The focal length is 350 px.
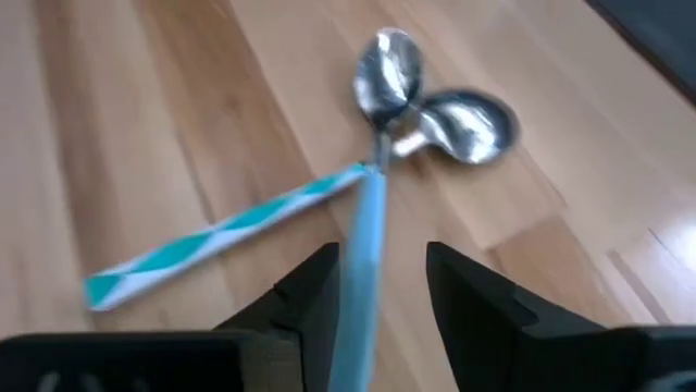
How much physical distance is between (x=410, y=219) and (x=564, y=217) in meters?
0.065

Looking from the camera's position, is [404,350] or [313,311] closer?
[313,311]

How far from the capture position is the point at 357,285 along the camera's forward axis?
0.383 feet

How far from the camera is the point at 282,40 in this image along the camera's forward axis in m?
0.175

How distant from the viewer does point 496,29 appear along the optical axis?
0.189 m

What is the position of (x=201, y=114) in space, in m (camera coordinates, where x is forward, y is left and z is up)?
(0.154, 0.067, 0.035)

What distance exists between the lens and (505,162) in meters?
0.154

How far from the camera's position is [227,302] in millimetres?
122

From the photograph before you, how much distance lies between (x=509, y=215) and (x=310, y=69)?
4.38 inches

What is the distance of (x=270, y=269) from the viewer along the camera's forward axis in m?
0.128

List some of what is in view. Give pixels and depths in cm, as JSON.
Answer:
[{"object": "light blue handle", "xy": [364, 250], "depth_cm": 12.3}, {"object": "teal-and-white striped handle", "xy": [219, 233], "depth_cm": 12.2}]

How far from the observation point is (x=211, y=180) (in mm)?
141

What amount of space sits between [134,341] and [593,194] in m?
0.170

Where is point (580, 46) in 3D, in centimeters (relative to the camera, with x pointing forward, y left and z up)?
(18.7, -12.1, 8.0)

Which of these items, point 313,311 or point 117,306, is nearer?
point 313,311

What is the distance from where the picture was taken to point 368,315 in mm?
117

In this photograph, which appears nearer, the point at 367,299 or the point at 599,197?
the point at 367,299

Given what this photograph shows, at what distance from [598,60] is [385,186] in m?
0.141
